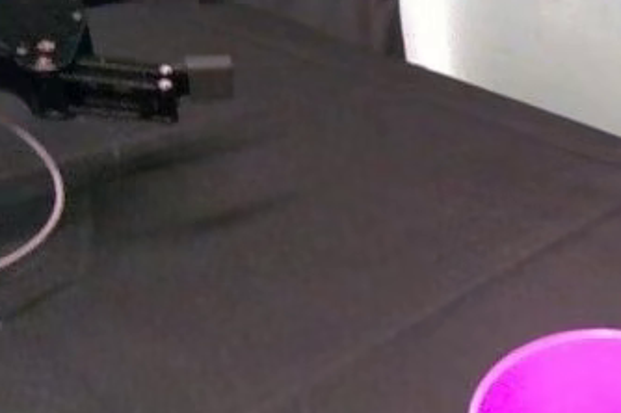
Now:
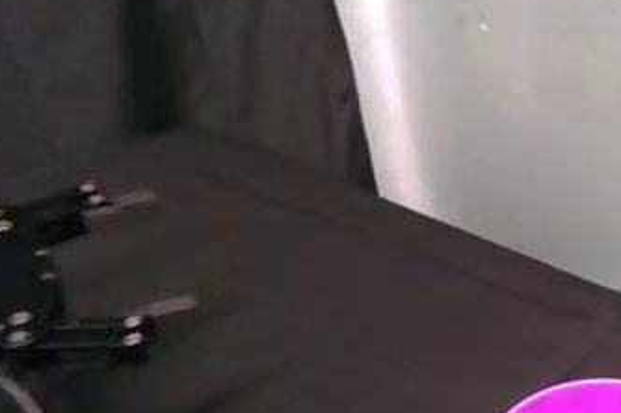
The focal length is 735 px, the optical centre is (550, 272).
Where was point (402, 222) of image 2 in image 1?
[442, 85]
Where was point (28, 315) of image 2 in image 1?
[54, 45]
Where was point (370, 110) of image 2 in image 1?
[409, 21]
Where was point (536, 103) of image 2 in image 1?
[582, 8]
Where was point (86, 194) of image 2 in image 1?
out of view
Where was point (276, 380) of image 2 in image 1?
[304, 198]
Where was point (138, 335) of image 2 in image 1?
[171, 83]
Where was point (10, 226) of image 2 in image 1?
out of view
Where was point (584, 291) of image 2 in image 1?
out of view
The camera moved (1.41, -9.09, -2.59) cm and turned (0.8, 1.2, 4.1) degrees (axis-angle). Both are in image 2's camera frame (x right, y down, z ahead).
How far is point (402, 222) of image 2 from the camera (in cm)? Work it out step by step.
In image 1: (442, 85)
Lens distortion: small
Without the rotation = (442, 85) rotated by (-0.8, -1.2, -4.1) degrees = (414, 104)
Disparity in y = 104 - 222 = -118 px
Pixels from centre = 104 - 272 = -168 px
Depth = (focal length · move down - pixels from centre · move ahead) / disparity = (735 · (-9.09) - (-168) · (-2.59)) / (-118) = (-6681.15 - 435.12) / (-118) = -7116.27 / (-118) = 60.3 cm
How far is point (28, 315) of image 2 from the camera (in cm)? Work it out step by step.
In image 1: (54, 45)
Lens distortion: too large to triangulate
Estimated depth ≈ 31.6 cm
